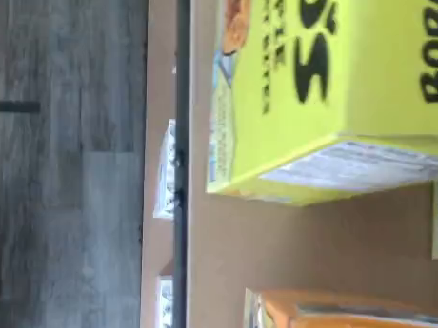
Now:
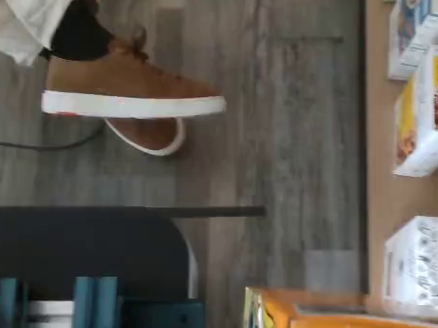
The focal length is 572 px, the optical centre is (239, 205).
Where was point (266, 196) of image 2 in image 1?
[40, 90]
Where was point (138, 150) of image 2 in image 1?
out of view
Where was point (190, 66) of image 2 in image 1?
out of view
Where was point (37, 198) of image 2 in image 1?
out of view
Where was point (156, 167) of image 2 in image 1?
out of view
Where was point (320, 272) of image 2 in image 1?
[99, 174]
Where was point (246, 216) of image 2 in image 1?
[16, 112]
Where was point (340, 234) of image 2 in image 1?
[121, 134]
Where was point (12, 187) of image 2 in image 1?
out of view
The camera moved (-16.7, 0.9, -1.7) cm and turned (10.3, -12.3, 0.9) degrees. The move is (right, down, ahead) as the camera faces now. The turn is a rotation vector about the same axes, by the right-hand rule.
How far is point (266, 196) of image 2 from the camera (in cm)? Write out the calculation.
Match in image 1: (40, 90)
Lens distortion: small
Corrected for the turn = (40, 90) rotated by (-10.3, 12.3, -0.9) degrees = (172, 200)
Shift in x = 172 − 266 = -94 px
Pixels from centre = 172 − 239 = -67 px
Depth = (focal length × move right − pixels from centre × move ahead) ÷ shift = (572 × (-16.7) − (-67) × (-1.7)) ÷ (-94) = (-9552.4 − 113.9) ÷ (-94) = -9666.3 ÷ (-94) = 102.8 cm
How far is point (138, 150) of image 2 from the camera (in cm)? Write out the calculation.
Match in image 1: out of view, so can't triangulate
Depth by eye ≈ 107.8 cm
